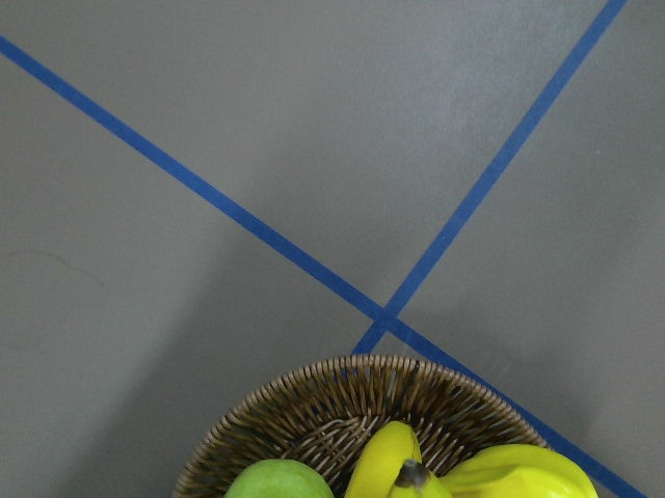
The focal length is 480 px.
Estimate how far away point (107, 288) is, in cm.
31.7
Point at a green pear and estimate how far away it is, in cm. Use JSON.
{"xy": [273, 477], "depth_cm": 25.5}
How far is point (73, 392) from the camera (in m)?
0.313
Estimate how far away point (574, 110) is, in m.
0.313
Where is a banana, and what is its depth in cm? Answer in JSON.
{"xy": [393, 443], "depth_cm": 26.2}
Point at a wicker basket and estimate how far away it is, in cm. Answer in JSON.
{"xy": [315, 415], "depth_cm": 29.3}
